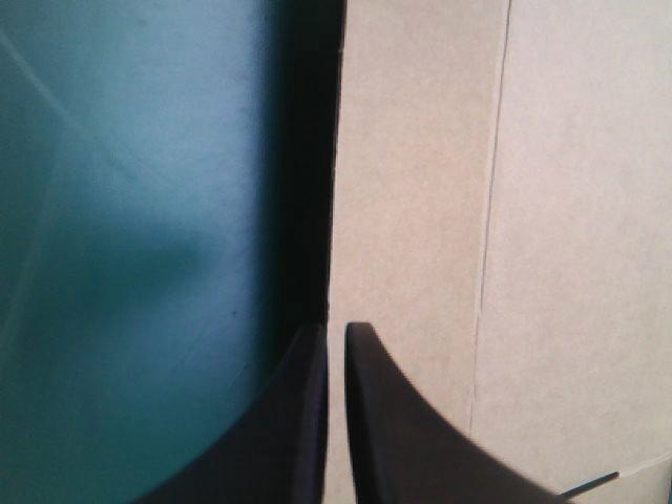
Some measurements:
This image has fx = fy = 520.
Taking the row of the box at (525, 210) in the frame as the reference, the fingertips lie below it.
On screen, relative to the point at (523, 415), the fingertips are higher.
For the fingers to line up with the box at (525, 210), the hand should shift 9 cm right.
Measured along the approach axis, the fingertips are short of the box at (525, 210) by 12 cm.
